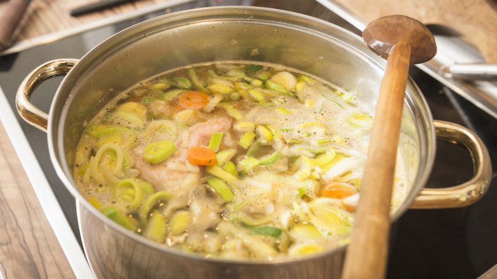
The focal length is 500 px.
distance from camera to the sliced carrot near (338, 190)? 32.5 cm
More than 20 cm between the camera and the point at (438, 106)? Yes
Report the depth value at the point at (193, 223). 30.5 cm
